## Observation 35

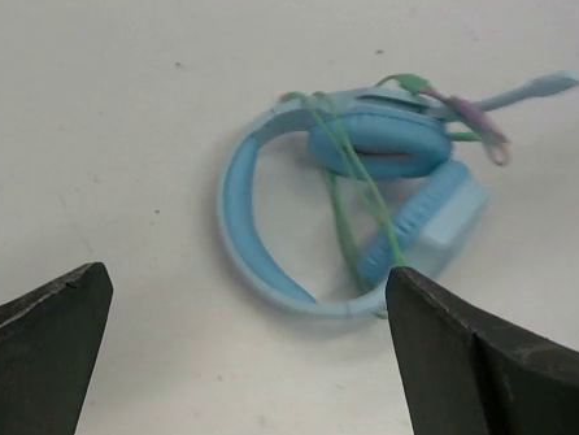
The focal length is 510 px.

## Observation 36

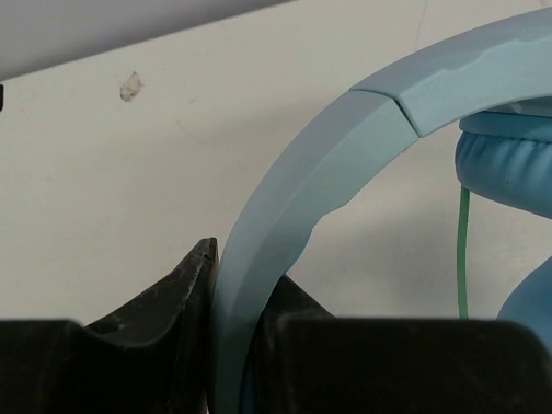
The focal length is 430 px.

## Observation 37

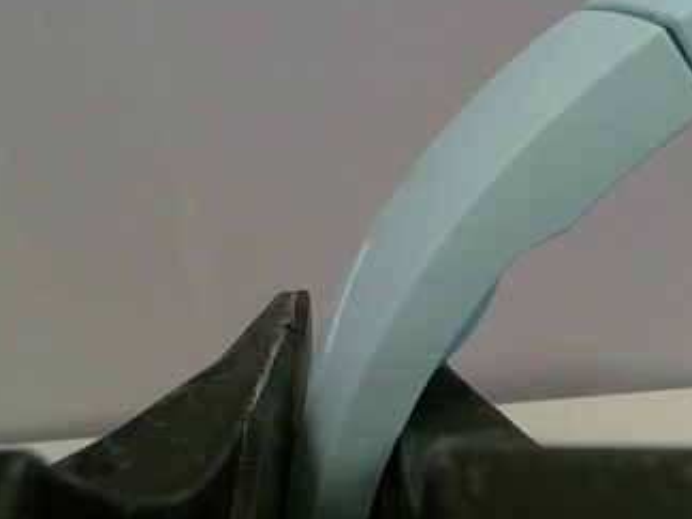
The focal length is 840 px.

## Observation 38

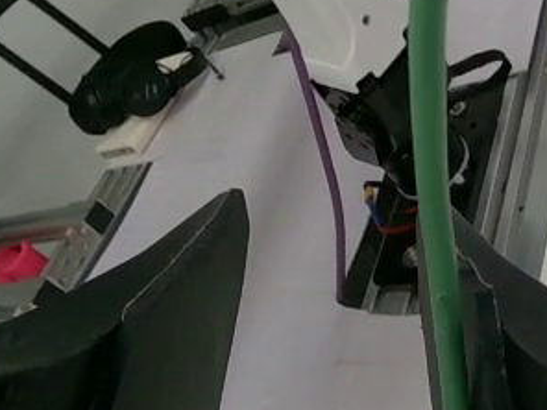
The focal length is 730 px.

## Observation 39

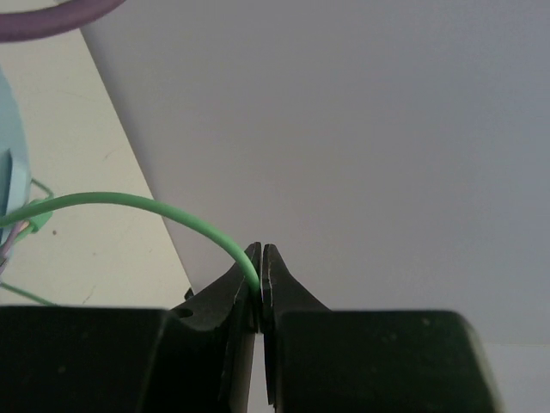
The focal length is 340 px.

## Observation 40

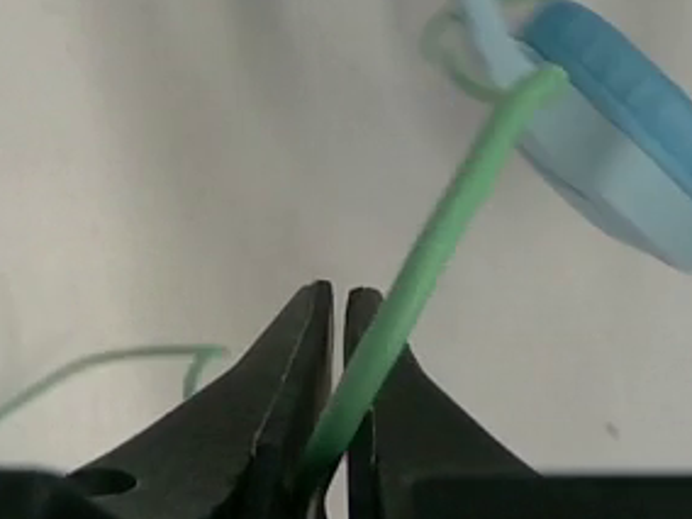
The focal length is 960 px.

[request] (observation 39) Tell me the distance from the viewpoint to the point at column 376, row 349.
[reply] ~3.2 centimeters
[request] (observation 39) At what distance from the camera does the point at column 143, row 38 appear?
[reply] ~53.8 centimeters
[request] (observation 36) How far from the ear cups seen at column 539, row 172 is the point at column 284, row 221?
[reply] ~6.0 centimeters
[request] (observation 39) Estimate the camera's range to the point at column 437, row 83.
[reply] ~47.7 centimeters
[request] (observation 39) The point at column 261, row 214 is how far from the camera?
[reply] ~64.2 centimeters
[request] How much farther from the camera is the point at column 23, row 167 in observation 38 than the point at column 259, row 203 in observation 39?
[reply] 192.7 centimeters
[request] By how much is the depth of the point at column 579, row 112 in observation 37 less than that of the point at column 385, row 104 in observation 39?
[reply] 42.5 centimeters
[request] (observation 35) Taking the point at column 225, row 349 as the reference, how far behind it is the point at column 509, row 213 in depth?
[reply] ~10.9 centimeters
